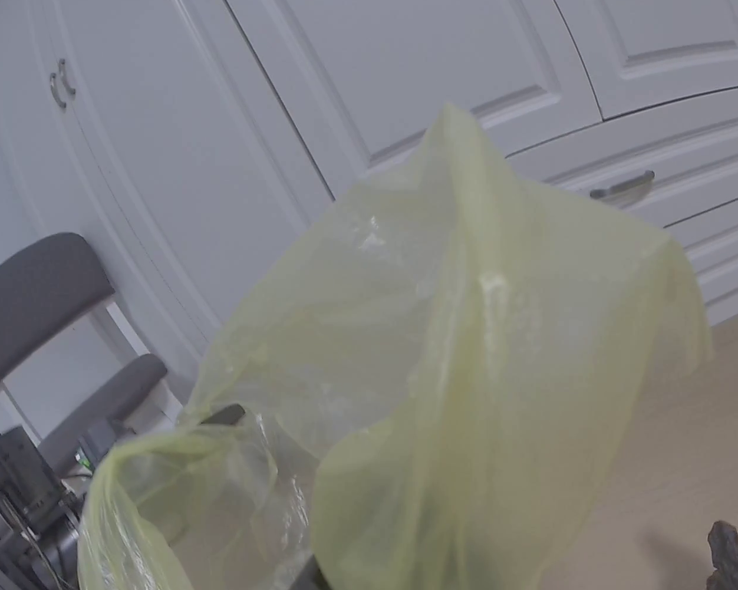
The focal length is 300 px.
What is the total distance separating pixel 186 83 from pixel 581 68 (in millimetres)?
575

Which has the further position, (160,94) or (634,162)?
(160,94)

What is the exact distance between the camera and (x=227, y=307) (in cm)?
56.3

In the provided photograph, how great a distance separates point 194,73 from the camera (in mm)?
386

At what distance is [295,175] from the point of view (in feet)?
1.425

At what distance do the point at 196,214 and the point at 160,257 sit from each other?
0.141m

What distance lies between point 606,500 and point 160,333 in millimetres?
914

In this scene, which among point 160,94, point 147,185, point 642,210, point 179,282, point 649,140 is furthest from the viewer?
point 179,282

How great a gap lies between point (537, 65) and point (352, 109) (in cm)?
25.3

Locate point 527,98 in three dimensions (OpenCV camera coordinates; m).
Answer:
(0.202, -0.260, 0.332)

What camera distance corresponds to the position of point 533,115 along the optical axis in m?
0.339

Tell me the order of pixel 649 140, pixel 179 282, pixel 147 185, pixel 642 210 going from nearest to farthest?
pixel 649 140
pixel 642 210
pixel 147 185
pixel 179 282

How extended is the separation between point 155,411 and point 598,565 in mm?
608

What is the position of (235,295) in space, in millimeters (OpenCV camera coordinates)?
(-248, -2, 547)

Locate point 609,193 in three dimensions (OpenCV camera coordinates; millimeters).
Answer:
(334, -149, 347)

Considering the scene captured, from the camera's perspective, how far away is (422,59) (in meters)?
0.339

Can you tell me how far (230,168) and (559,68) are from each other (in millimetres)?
493

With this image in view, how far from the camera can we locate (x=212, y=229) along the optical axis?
1.630ft

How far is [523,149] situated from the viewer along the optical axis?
36.0 cm

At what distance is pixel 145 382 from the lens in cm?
32.4

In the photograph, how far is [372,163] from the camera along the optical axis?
409 millimetres

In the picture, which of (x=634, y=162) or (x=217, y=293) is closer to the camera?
(x=634, y=162)

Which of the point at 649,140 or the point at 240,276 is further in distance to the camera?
the point at 240,276
